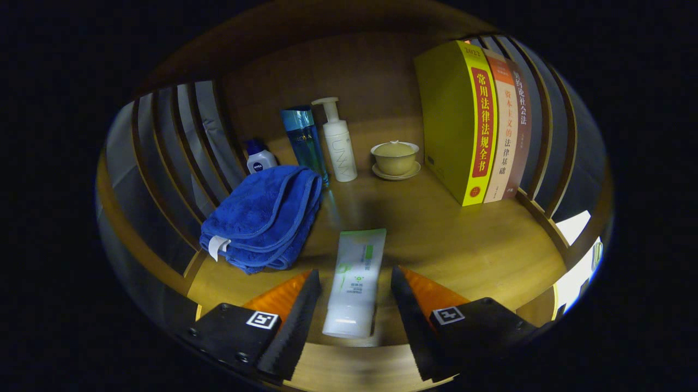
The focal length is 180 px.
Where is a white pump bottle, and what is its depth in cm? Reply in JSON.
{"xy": [338, 146], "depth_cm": 30.4}
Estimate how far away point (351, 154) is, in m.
0.326
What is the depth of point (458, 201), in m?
0.237
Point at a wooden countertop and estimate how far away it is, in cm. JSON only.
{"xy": [463, 239], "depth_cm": 17.9}
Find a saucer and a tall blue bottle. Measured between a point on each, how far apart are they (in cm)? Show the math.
Saucer: pixel (396, 176), depth ≈ 30.8 cm
Tall blue bottle: pixel (303, 140), depth ≈ 27.4 cm
Offset across the image ≈ 17.3 cm
Depth offset = 30.8 - 27.4 = 3.4 cm
Distance = √(offset across the image² + depth offset²) = √(17.3² + 3.4²) = 17.6 cm
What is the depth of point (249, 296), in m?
0.156
